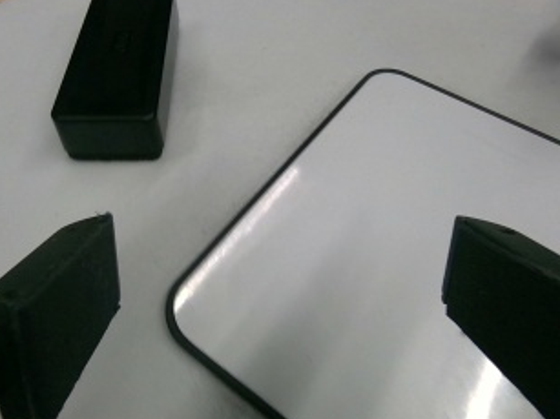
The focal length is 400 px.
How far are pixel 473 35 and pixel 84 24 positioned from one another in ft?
0.849

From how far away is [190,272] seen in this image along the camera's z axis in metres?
0.168

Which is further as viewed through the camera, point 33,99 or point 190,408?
point 33,99

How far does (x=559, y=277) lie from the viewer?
71 mm

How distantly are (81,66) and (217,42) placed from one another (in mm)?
100

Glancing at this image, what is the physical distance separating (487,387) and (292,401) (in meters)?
0.074

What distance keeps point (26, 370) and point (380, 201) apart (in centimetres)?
16.7

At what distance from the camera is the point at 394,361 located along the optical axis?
0.156m

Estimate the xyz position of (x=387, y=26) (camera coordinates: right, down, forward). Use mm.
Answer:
(76, -131, 290)

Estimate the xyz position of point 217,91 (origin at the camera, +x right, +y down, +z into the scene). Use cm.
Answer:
(-3.8, -7.1, 23.6)

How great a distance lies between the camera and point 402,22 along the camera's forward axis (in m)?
0.293

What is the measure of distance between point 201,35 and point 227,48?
0.023 metres

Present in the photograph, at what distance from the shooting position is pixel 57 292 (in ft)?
0.219

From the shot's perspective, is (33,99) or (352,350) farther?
(33,99)

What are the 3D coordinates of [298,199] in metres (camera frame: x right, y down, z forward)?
(0.008, -0.005, 0.195)

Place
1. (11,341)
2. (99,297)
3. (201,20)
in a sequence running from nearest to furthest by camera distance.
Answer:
1. (11,341)
2. (99,297)
3. (201,20)

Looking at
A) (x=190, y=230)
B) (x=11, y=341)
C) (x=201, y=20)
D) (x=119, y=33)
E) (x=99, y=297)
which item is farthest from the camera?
(x=201, y=20)

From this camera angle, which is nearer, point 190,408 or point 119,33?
point 190,408

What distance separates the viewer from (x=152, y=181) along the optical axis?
0.195 metres

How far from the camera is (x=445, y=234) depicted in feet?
0.628

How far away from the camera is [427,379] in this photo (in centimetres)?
15.3

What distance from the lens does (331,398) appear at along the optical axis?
5.75 inches

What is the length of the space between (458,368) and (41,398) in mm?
146
